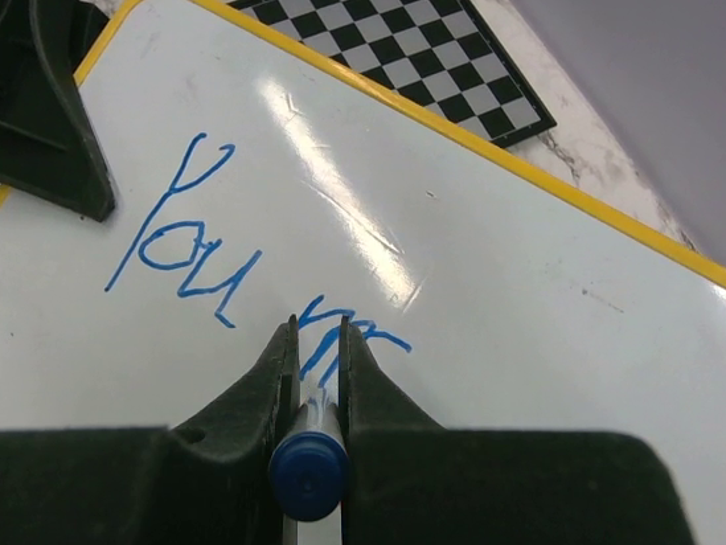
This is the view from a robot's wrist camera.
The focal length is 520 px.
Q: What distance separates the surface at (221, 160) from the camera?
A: about 22.0 cm
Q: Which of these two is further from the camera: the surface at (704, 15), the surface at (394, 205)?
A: the surface at (704, 15)
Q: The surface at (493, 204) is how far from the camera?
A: about 20.6 cm
